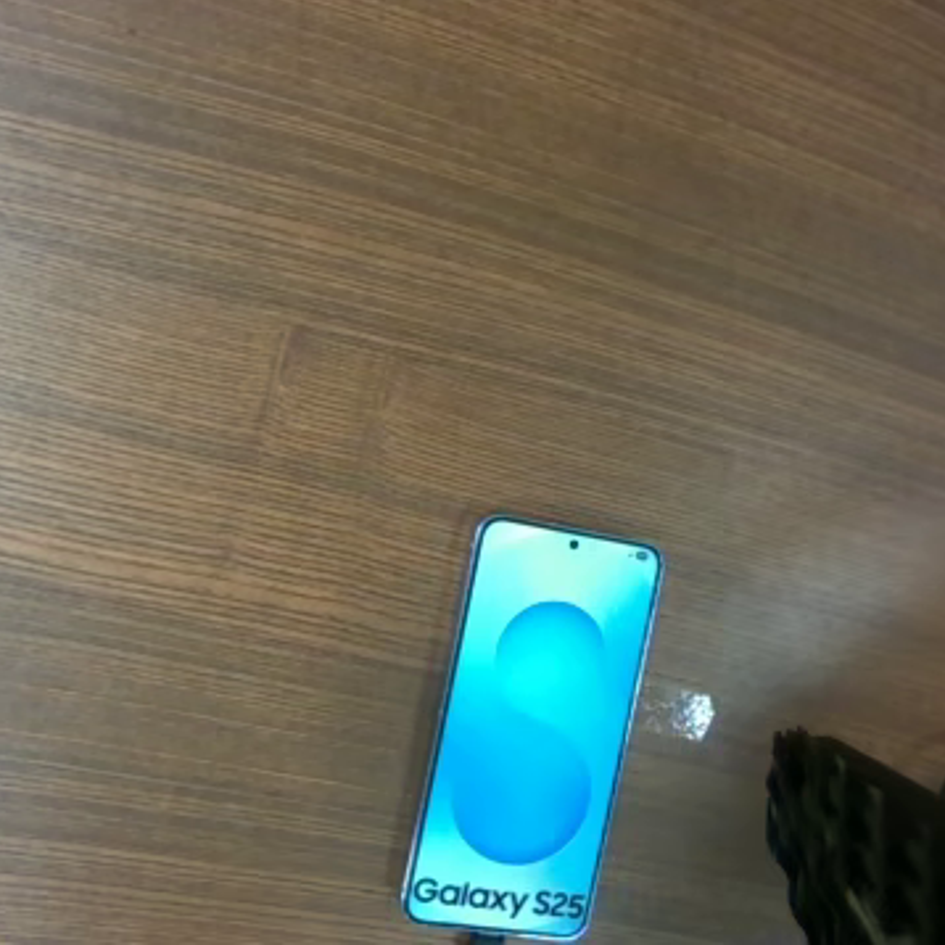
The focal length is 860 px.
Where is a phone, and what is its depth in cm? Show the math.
Position in the image: (563, 584)
Edge pixels: (442, 714), (620, 751)
Span in the image = √((620 - 442)² + (751 - 714)²) = 182 px
True span ≈ 6.8 cm
Depth = focal length · true span / span in the image = 860 · 6.8 / 182 = 32.1 cm
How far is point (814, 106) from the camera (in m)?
0.32
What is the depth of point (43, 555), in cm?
27.6
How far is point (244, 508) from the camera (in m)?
0.29
